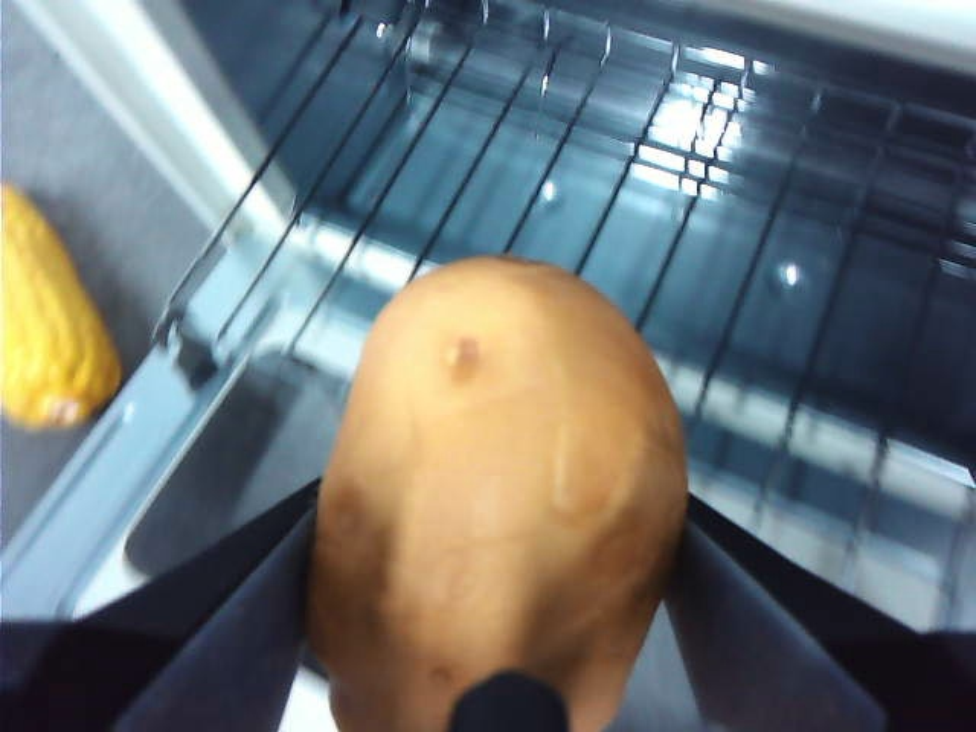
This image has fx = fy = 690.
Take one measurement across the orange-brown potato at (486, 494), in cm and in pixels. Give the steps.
Real span: about 5.6 cm
Edge pixels: (319, 494), (687, 494)
Apparent span = 687 - 319 = 368 px
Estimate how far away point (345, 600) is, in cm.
9.4
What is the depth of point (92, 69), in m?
0.19
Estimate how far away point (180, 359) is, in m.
0.24
